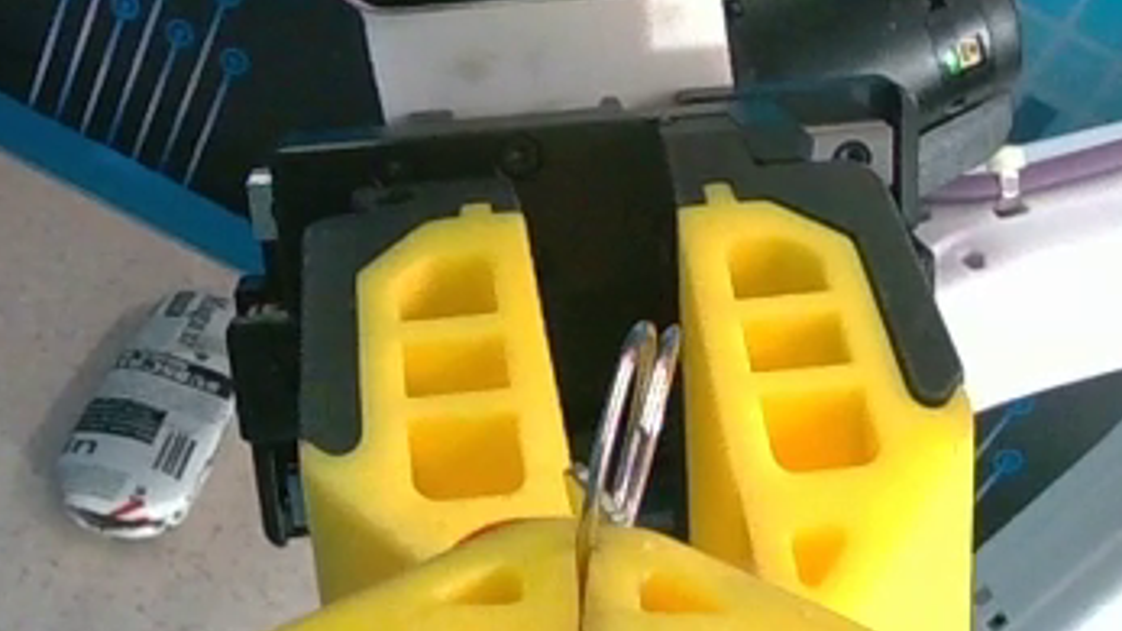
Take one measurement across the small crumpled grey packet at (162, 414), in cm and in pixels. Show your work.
Real size ≈ 6.1 cm
Edges: (99, 386), (220, 440)
Size in pixels = √((220 - 99)² + (440 - 386)²) = 133 px
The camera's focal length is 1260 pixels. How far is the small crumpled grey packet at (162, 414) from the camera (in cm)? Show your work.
Depth = focal length · real size / size in pixels = 1260 · 6.1 / 133 = 57.8 cm
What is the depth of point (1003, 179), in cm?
31.1
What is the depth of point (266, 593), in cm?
56.6
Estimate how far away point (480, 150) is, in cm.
16.6
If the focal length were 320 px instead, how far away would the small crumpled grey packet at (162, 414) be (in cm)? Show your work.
Depth = focal length · real size / size in pixels = 320 · 6.1 / 133 = 14.7 cm
